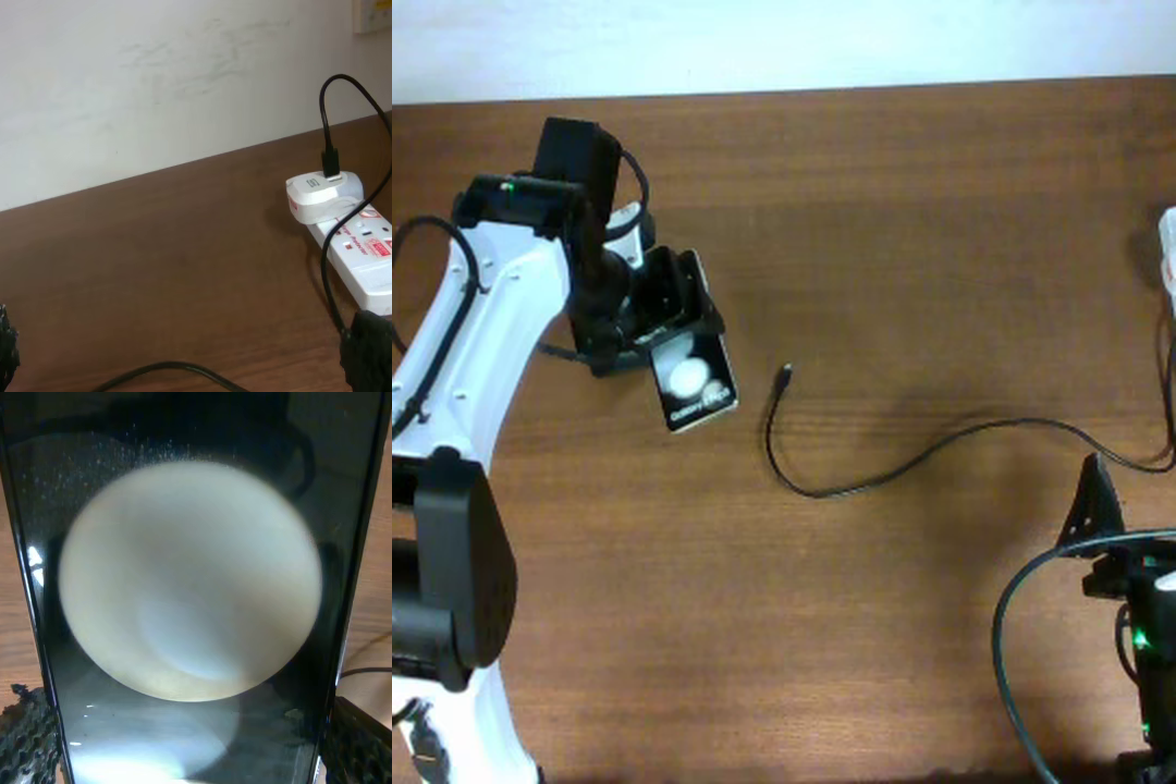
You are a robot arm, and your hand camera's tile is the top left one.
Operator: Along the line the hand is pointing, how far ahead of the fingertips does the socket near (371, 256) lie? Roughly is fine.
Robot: 18 cm
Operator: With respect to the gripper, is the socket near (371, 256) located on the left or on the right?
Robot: right
